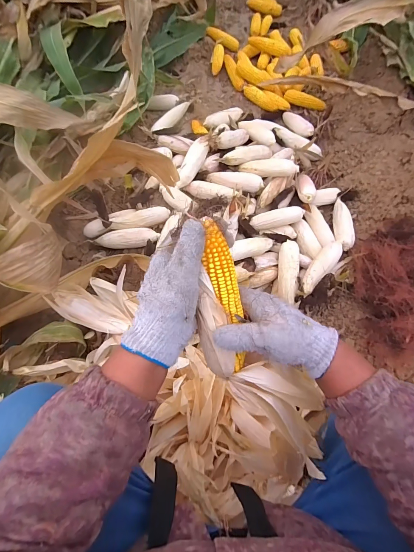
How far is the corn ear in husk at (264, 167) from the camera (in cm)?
94.3
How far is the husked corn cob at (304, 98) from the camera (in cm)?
122.3
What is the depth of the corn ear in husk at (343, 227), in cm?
91.8
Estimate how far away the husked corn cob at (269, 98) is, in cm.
123.2
